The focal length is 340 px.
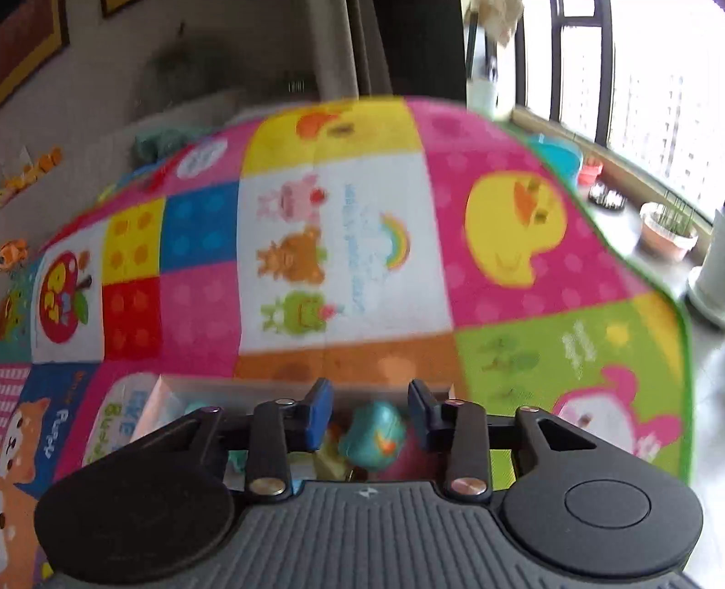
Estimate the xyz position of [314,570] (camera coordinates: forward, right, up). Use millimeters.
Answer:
(36, -7, -38)

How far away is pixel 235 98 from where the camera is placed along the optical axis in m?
0.81

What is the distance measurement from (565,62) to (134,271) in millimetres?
3059

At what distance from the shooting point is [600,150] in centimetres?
177.6

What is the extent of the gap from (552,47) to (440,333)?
3.07m

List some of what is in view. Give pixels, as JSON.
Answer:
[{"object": "mat stand potted plants", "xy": [669, 230]}]

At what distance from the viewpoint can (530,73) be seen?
2.46 m

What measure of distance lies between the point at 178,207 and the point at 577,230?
1.445 ft

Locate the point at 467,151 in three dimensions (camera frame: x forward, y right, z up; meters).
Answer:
(0.328, 0.111, 0.152)

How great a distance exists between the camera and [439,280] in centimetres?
31.2

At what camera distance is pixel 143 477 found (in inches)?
1.99

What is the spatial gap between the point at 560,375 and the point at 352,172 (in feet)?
0.89

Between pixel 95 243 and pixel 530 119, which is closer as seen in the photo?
pixel 95 243

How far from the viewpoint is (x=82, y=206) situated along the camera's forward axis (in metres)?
0.90

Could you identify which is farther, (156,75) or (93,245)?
(156,75)

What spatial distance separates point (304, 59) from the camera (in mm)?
892

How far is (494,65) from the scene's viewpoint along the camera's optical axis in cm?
262.8

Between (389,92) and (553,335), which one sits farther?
(389,92)
